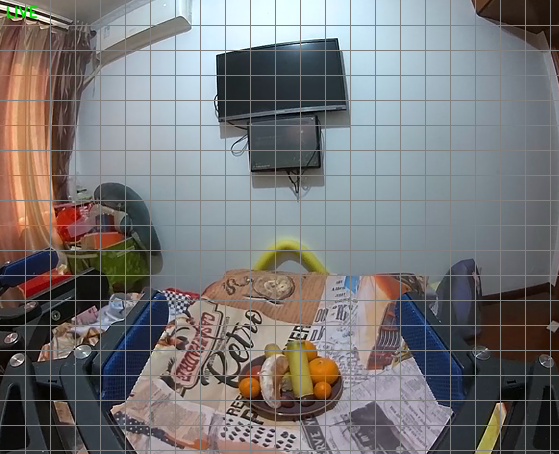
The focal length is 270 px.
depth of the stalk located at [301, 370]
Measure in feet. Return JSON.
{"value_ft": 1.4}
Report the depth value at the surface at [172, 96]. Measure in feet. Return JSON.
{"value_ft": 5.1}
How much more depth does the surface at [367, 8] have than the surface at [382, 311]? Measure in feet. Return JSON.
{"value_ft": 1.9}
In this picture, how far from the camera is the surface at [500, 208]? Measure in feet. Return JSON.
{"value_ft": 4.4}
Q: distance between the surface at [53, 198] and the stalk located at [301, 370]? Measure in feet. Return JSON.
{"value_ft": 6.9}
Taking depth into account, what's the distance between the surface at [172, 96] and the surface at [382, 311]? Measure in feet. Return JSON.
{"value_ft": 5.6}
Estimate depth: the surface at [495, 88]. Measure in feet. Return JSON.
{"value_ft": 3.8}
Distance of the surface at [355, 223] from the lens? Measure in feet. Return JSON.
{"value_ft": 5.0}
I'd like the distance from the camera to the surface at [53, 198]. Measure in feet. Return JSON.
{"value_ft": 5.0}
